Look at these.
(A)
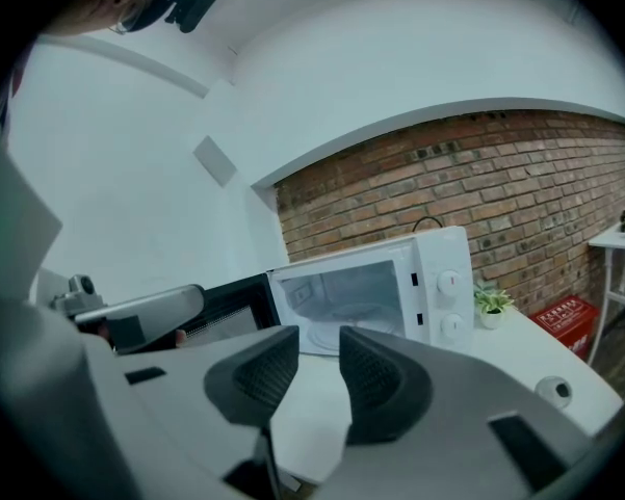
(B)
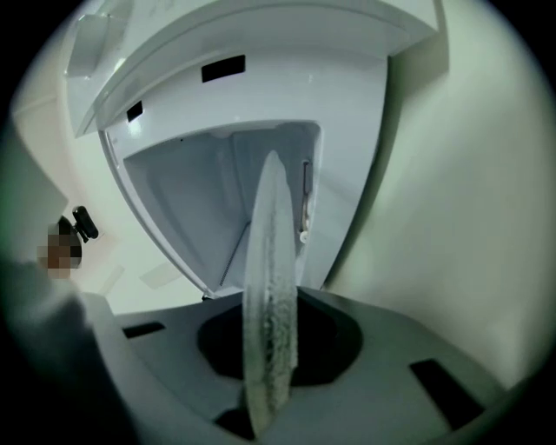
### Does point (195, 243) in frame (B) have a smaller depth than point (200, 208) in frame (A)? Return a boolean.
true

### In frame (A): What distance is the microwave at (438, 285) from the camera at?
~198 mm

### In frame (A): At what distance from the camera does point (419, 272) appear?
~228 mm

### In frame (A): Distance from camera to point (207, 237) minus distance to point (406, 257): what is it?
~361 mm

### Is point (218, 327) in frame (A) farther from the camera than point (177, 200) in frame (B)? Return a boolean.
true

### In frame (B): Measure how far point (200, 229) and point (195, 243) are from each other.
~27 mm

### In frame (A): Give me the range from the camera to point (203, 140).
~551 mm

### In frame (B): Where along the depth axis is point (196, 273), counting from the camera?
~207 mm

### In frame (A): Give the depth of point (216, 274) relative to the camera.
~607 mm

